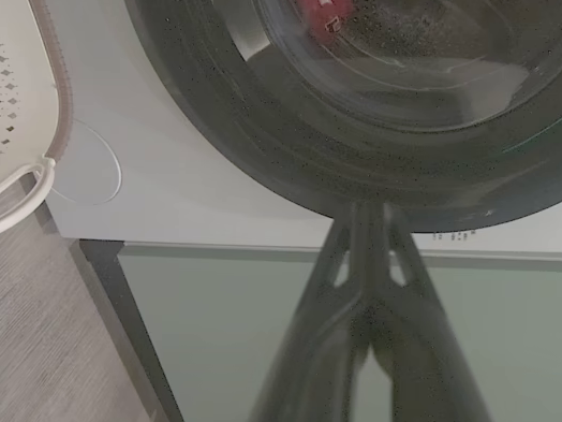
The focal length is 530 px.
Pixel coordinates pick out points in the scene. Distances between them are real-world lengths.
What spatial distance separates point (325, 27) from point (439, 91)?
145mm

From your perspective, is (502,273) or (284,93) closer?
(284,93)

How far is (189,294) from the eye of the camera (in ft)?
2.46

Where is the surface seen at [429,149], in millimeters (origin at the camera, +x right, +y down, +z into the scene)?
(144, -60, 498)

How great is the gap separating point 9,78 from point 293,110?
10.54 inches

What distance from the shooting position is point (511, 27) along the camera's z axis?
44.7 centimetres

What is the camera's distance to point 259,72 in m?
0.50

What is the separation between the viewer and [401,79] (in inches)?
20.74

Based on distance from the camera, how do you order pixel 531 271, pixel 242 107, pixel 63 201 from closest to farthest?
1. pixel 242 107
2. pixel 531 271
3. pixel 63 201

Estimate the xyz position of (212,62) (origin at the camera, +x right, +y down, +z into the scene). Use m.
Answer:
(-0.060, -0.135, 0.492)

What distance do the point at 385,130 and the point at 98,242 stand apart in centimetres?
46.5

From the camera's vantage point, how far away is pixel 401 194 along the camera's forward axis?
516mm

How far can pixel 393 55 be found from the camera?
529 millimetres

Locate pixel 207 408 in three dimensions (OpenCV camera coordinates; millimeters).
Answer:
(-114, 318, 900)

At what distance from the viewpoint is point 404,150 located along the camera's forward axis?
1.655 ft

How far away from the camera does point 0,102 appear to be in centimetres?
55.3

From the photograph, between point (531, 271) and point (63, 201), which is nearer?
point (531, 271)

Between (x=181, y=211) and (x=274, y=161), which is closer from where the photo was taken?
(x=274, y=161)

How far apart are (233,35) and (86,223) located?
0.34 meters

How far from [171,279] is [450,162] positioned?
16.37 inches

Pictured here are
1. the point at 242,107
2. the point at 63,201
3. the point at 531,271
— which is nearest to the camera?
the point at 242,107

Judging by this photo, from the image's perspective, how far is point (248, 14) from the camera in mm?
486

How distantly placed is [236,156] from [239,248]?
7.74 inches
